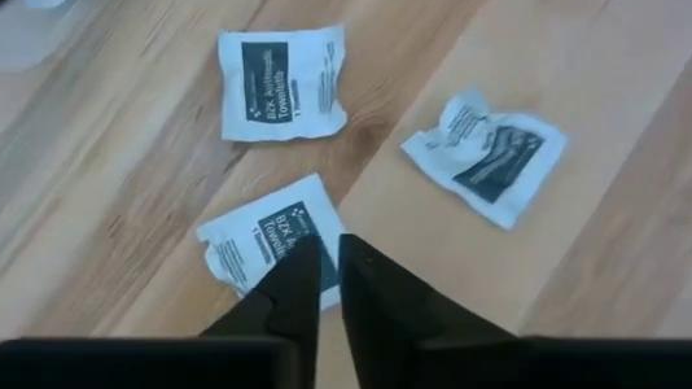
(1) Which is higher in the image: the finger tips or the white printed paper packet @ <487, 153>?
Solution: the white printed paper packet @ <487, 153>
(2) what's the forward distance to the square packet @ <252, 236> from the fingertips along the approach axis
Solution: 53 millimetres
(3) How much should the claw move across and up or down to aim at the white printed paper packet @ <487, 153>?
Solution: right 69 millimetres / up 9 millimetres
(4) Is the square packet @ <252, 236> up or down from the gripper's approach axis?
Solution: down
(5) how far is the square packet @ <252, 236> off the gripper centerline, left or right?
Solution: left 27 millimetres
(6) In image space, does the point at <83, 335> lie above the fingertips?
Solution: no
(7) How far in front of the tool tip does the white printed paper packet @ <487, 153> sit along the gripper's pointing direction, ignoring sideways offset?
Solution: 67 millimetres
